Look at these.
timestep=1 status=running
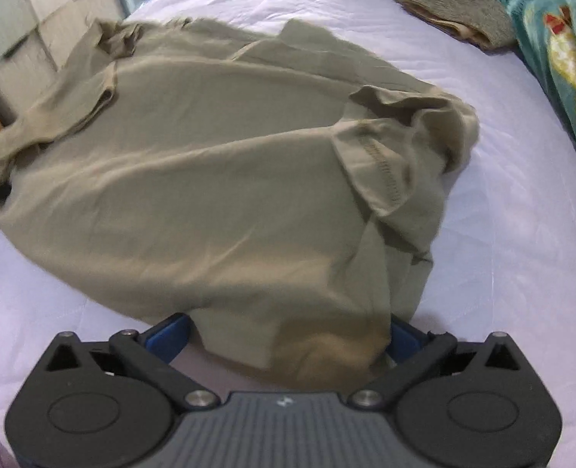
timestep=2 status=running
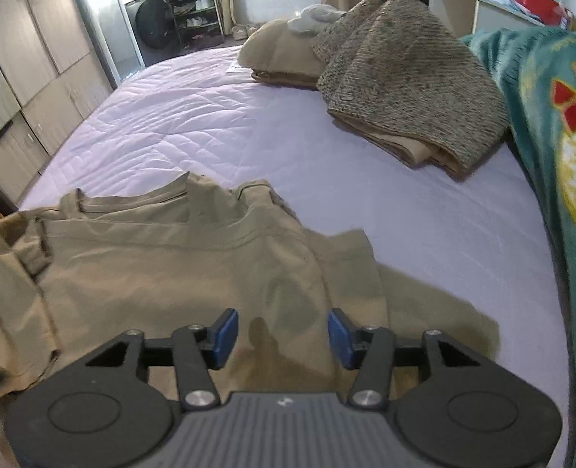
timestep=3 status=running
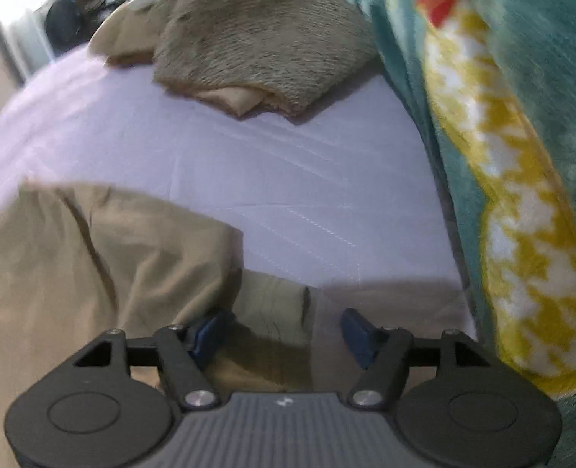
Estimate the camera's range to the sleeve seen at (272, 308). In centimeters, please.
About 16cm from the camera.
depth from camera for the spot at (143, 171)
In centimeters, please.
It's 21cm away.
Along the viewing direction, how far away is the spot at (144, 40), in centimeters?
The depth is 28cm.
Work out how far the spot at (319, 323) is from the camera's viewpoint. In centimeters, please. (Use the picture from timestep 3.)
The spot at (319, 323) sits about 16cm away.
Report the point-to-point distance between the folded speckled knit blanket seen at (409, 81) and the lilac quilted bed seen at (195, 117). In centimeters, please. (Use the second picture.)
About 28cm, straight-line.
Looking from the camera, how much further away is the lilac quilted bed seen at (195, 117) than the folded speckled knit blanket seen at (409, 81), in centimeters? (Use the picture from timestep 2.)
Roughly 9cm.
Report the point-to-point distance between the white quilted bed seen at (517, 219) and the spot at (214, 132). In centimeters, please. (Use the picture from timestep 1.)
About 26cm apart.
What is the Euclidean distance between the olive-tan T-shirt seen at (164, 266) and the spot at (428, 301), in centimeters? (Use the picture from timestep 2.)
Just about 21cm.
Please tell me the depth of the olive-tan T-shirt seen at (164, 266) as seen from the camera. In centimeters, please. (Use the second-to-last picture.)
22cm or so.
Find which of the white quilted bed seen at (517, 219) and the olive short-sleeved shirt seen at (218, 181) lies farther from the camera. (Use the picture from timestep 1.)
The white quilted bed lies farther out.
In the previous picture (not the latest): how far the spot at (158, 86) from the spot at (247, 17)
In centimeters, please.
approx 273cm
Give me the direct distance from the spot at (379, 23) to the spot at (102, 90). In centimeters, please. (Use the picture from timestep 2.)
My estimate is 210cm.
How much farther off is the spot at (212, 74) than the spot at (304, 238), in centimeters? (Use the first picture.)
The spot at (212, 74) is farther by 7cm.
